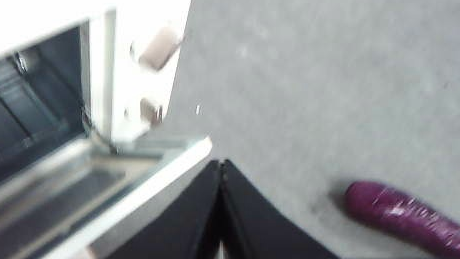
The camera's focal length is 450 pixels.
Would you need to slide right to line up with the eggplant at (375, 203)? Yes
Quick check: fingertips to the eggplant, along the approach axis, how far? About 24.9 cm
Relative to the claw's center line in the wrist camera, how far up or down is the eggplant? Down 17.9 cm
